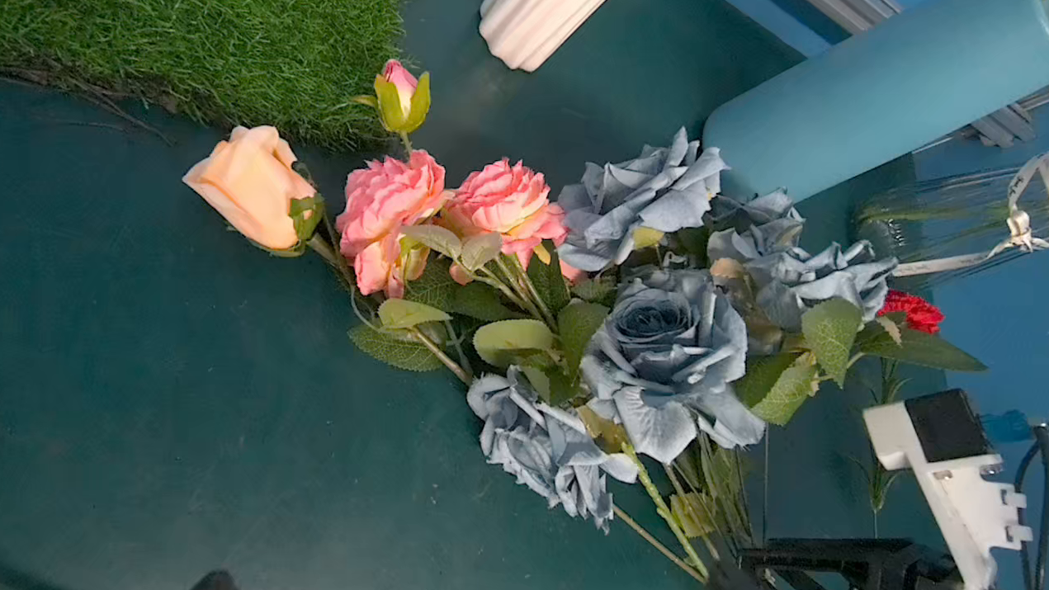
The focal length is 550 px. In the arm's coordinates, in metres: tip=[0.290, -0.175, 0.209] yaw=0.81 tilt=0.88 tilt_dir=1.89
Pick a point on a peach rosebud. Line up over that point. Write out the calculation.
Peach rosebud: at (244, 180)
Spot straight below the gripper: (263, 485)
Offset right in the picture: about -0.025 m
Offset up in the picture: about 0.121 m
Picture right, in the arm's axes = (cos(yaw), sin(yaw)) = (cos(0.81), sin(0.81)) = (0.689, 0.724)
Picture up, in the arm's axes = (-sin(yaw), cos(yaw)) = (-0.724, 0.689)
Move = offset right * picture right + offset up * picture up = -0.025 * (0.689, 0.724) + 0.121 * (-0.724, 0.689) = (-0.105, 0.065) m
New position = tip + move = (0.290, -0.175) + (-0.105, 0.065) = (0.185, -0.110) m
Distance to move = sqrt((-0.105)^2 + 0.065^2) = 0.123 m
Lined up before the move (within 0.02 m)? 0.123 >= 0.02, so no
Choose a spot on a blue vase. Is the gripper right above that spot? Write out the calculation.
Blue vase: at (982, 45)
Spot straight below the gripper: (263, 485)
Offset right in the picture: about 0.335 m
Offset up in the picture: about 0.215 m
Picture right, in the arm's axes = (cos(yaw), sin(yaw)) = (cos(0.81), sin(0.81)) = (0.689, 0.724)
Picture up, in the arm's axes = (-sin(yaw), cos(yaw)) = (-0.724, 0.689)
Move = offset right * picture right + offset up * picture up = 0.335 * (0.689, 0.724) + 0.215 * (-0.724, 0.689) = (0.075, 0.391) m
New position = tip + move = (0.290, -0.175) + (0.075, 0.391) = (0.365, 0.216) m
Distance to move = sqrt(0.075^2 + 0.391^2) = 0.398 m
Lined up (within 0.02 m)? 0.398 >= 0.02, so no
